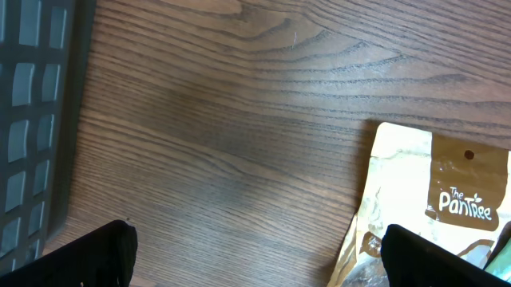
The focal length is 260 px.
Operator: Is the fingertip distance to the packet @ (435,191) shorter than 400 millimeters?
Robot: yes
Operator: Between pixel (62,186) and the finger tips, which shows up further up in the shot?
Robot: pixel (62,186)
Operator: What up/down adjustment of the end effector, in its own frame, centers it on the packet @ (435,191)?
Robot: down 43 millimeters
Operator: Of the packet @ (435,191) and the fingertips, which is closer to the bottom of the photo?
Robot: the fingertips
